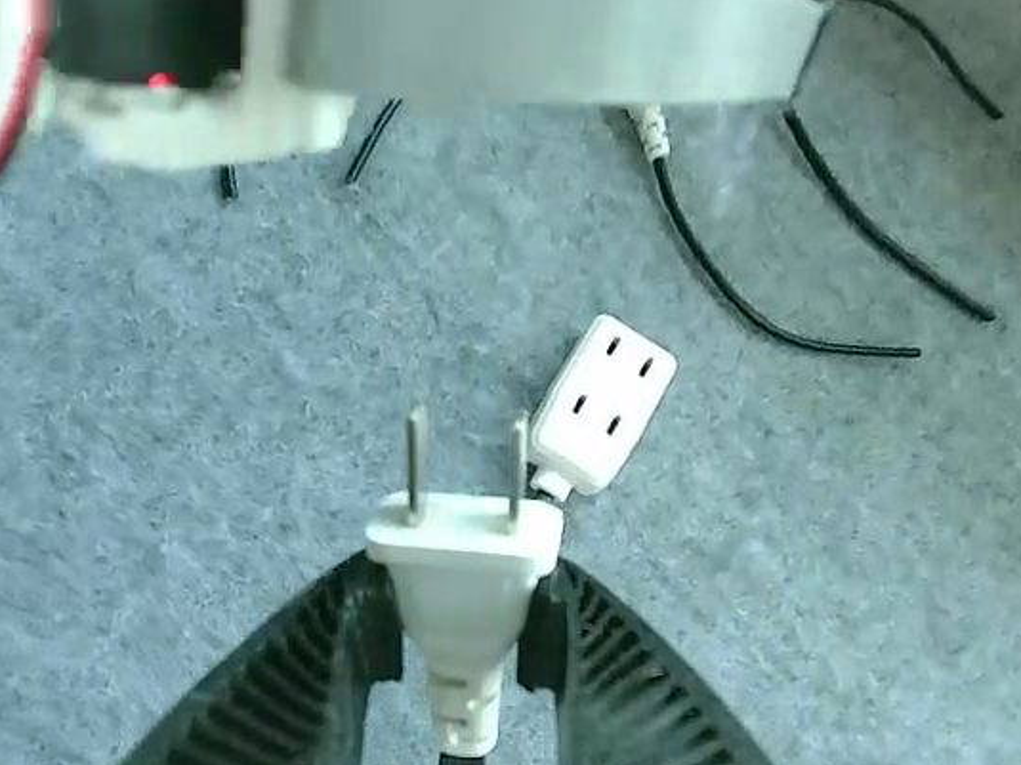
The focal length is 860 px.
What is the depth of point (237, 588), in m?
0.24
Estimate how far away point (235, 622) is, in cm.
23.5
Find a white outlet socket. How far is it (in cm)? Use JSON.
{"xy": [609, 397], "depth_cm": 25.6}
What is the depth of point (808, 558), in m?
0.28
